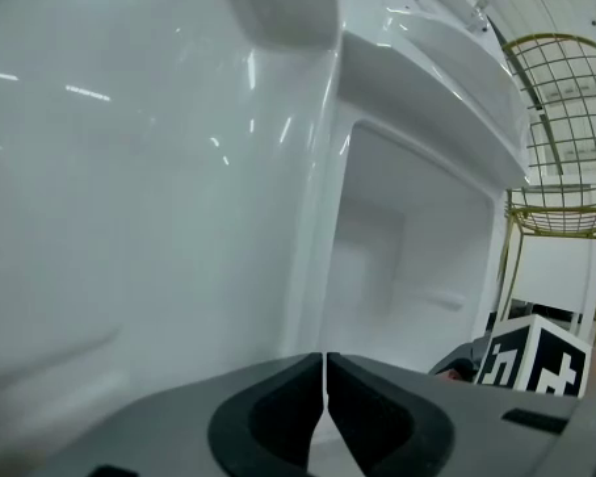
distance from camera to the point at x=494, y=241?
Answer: 7.6 inches.
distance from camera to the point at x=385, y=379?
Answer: 2.6 inches.
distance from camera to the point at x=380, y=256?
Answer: 13.0 inches.
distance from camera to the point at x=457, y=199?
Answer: 9.3 inches.
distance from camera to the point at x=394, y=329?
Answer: 12.6 inches.
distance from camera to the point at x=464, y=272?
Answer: 8.7 inches.
